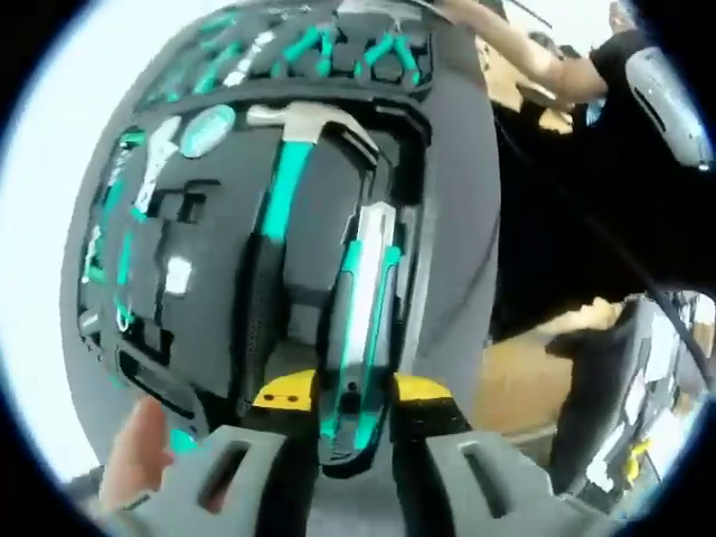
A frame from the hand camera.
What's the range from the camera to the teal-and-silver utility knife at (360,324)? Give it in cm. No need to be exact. About 12 centimeters
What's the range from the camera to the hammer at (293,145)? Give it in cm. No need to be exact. About 14 centimeters
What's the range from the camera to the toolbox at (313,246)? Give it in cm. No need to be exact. About 13 centimeters
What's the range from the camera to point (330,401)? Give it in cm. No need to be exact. About 12 centimeters
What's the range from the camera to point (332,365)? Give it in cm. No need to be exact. About 12 centimeters
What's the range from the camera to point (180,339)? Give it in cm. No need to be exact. About 12 centimeters
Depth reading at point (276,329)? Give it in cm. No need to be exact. About 13 centimeters
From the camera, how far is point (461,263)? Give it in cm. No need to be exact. About 17 centimeters
